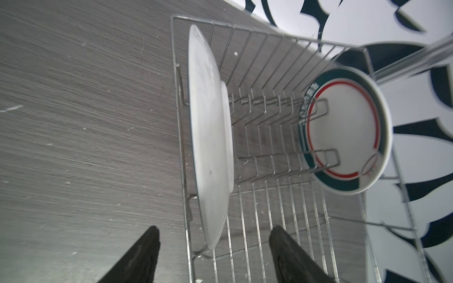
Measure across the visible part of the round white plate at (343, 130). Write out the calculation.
Physical size ≈ 17.1 cm
Edge pixels: (332, 68), (357, 193)
Apparent size = sqrt((357 - 332)^2 + (193 - 68)^2) = 127 px
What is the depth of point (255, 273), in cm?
26.7
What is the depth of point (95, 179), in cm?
22.2
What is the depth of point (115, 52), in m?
0.257
